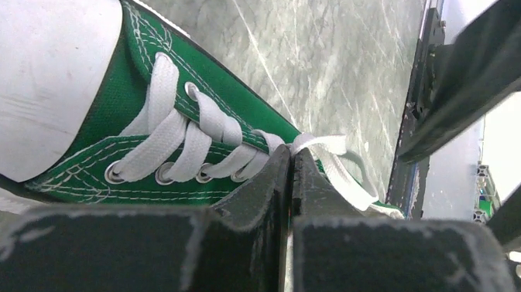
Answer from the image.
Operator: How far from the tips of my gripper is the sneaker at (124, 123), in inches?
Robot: 2.7 in
